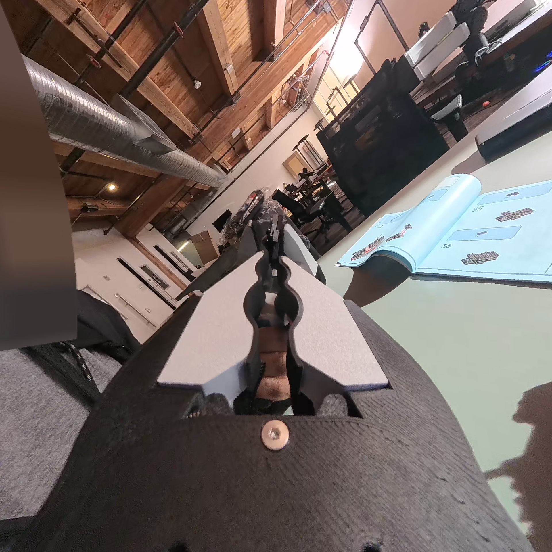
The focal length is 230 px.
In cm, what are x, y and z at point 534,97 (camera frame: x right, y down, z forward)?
(40.0, -27.8, 35.9)

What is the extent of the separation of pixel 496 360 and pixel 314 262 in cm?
12.9

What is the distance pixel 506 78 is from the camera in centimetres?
83.6

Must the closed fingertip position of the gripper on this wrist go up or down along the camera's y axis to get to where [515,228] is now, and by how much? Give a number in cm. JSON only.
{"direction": "up", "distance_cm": 2.7}

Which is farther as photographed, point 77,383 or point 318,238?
point 318,238

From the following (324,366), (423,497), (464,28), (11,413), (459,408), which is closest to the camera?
(423,497)

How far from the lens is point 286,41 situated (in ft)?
15.148

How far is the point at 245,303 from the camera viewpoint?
3.64 inches

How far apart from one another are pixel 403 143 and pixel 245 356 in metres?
1.375

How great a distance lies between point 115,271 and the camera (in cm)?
459.1

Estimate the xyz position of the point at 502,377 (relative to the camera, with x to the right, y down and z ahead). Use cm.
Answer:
(13.0, 5.8, 13.3)

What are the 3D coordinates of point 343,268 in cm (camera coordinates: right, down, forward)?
(11.3, -1.2, 38.7)

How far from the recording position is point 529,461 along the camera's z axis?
104 mm

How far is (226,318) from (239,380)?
0.077 ft

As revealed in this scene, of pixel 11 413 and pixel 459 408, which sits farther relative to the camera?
pixel 11 413

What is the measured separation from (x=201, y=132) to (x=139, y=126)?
2.677 m

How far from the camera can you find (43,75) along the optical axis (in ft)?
5.114

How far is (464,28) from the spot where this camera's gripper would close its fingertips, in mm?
1301

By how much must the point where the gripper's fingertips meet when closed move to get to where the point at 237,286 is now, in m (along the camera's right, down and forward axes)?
(-0.016, 0.019, -0.051)

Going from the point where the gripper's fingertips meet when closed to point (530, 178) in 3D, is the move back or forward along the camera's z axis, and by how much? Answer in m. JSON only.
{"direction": "forward", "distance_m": 0.082}

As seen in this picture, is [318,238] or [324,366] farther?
[318,238]

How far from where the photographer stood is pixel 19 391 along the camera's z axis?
0.174m

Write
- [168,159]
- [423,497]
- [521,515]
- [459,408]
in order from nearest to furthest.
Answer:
[423,497]
[521,515]
[459,408]
[168,159]

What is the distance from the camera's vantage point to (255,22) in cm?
393.4

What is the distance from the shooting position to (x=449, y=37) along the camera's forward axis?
853 millimetres

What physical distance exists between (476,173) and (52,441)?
1.715 feet

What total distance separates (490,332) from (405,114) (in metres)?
1.267
